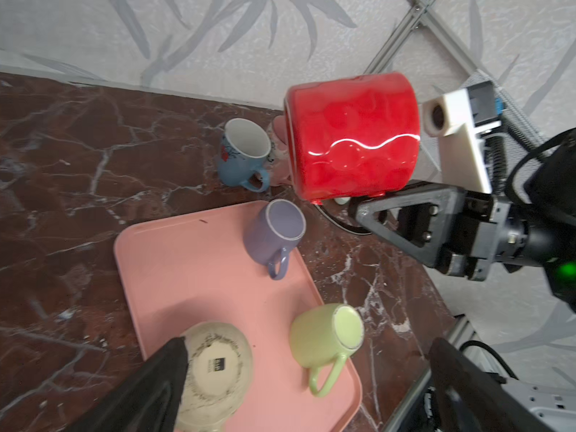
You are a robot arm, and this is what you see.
Which of the green mug at pixel (325, 338) or the red mug at pixel (352, 119) has the larger y coordinate if y increases upward in the image? Return JSON.
Answer: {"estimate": "the red mug"}
If the red mug at pixel (352, 119) and the purple mug at pixel (275, 231) were slid sideways until both sat on one line of sight from the camera, which would block the view of the other, the purple mug at pixel (275, 231) or the red mug at pixel (352, 119)? Return JSON.
Answer: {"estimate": "the red mug"}
Flicking between left and right images of a stereo camera here, which would appear to jump less: the red mug at pixel (352, 119) or the green mug at pixel (325, 338)? Return JSON.
Answer: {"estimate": "the green mug"}
